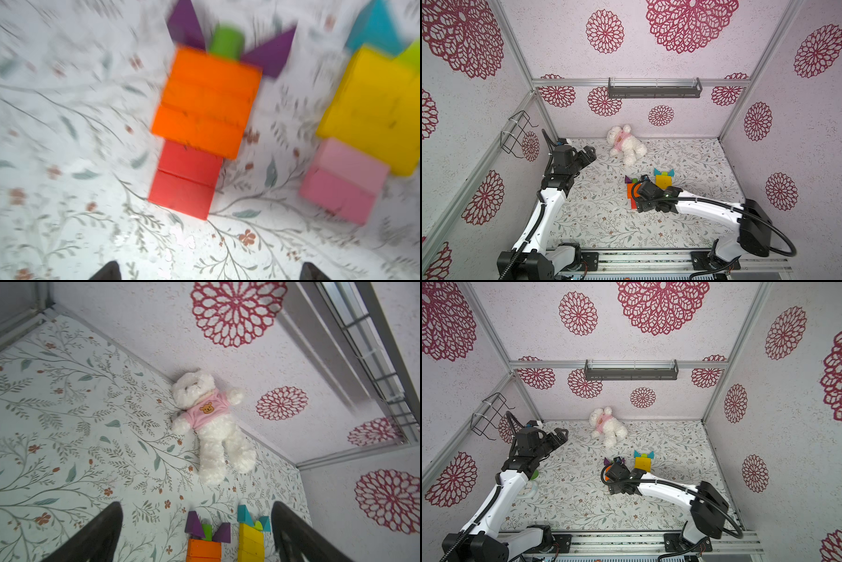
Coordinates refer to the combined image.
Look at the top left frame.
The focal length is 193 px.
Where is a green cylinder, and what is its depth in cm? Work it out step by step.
Location: (227, 40)
Opposite edges: (222, 57), (233, 26)
Size in the image = √((233 - 222)² + (57 - 26)²) = 33 px
Physical size ≈ 3.1 cm
Distance from the camera = focal length · physical size / size in the image = 193 · 3.1 / 33 = 18.1 cm
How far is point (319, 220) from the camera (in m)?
0.193
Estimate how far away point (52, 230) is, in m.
0.203
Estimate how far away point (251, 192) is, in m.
0.198
